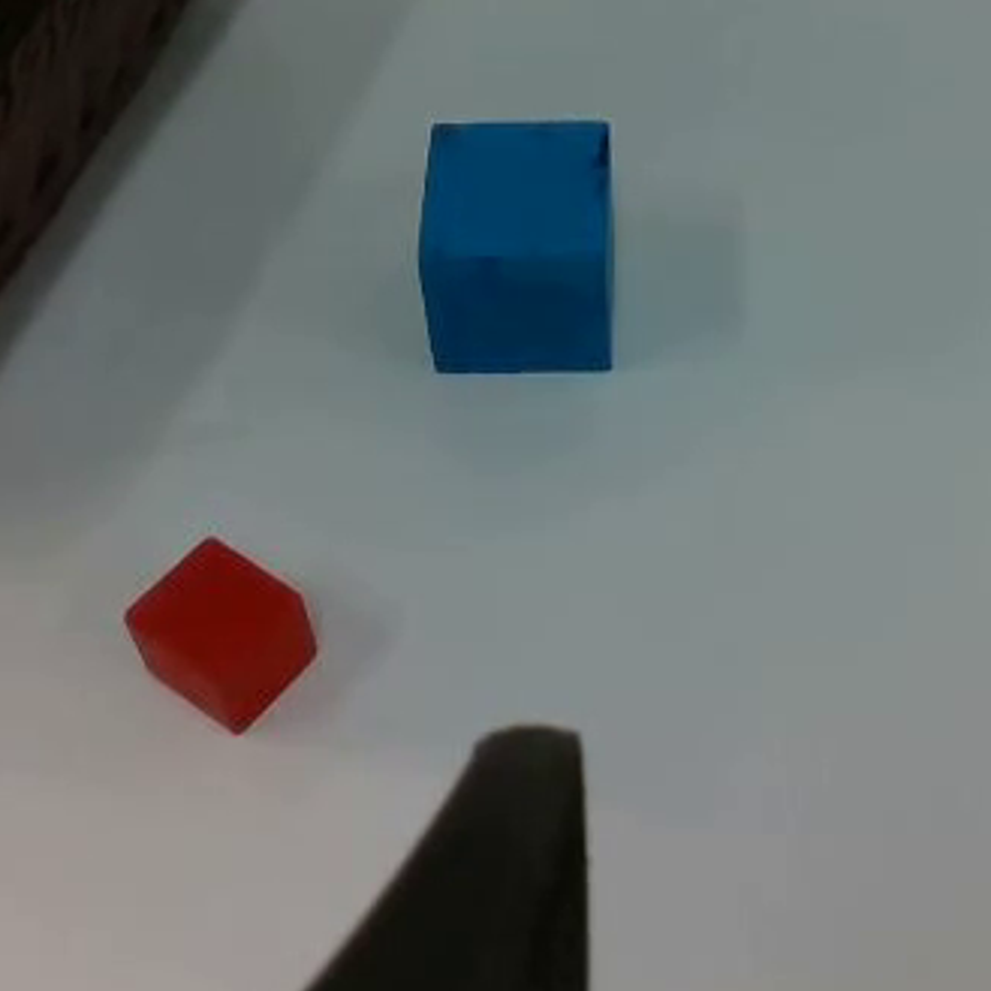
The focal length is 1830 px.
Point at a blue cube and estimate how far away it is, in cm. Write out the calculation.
Pixel: (516, 248)
Edges: (515, 121), (515, 372)
Size in the image = 372 - 121 = 251 px
True size ≈ 6.9 cm
Distance = focal length · true size / size in the image = 1830 · 6.9 / 251 = 50.3 cm
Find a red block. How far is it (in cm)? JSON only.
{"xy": [218, 634], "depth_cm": 42.5}
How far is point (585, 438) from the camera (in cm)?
49.4
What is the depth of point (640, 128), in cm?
57.4
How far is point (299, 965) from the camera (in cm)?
40.1
